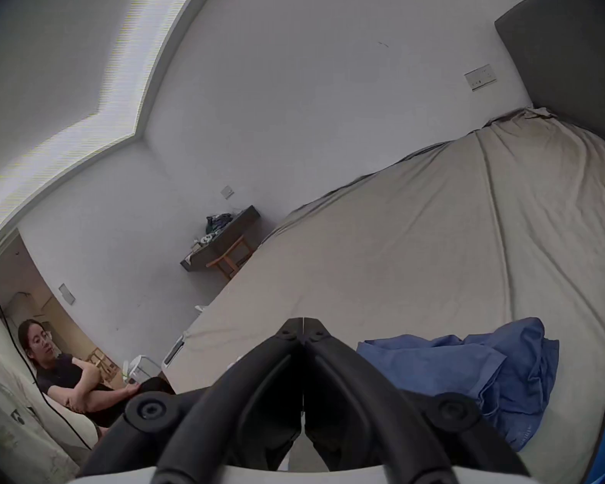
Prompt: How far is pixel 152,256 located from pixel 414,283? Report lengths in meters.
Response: approximately 2.486 meters

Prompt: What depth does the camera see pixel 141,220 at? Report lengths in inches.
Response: approximately 80.1 inches

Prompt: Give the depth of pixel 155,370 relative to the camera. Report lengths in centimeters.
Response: approximately 154.7 centimeters

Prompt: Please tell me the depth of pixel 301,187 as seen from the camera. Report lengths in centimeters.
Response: approximately 164.9 centimeters

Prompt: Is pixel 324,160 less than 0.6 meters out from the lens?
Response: no

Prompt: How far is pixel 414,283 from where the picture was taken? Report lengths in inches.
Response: approximately 18.0 inches

